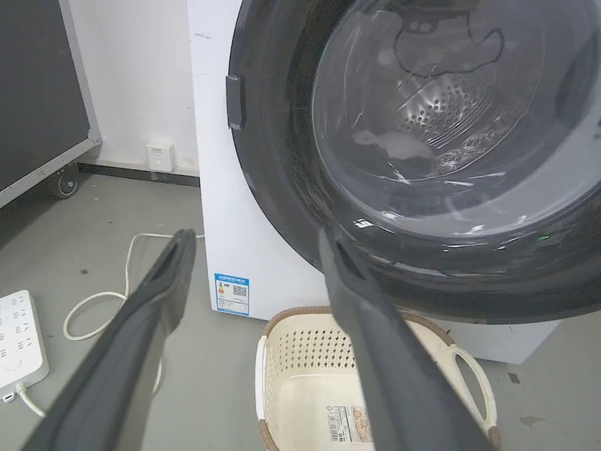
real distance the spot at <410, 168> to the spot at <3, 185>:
0.950 metres.
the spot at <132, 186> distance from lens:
1.098 metres.
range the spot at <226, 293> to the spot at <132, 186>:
0.741 metres.
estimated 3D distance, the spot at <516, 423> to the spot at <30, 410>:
0.844 metres.
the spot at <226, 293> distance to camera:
0.612 metres.
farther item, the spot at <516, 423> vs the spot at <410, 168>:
The spot at <516, 423>.
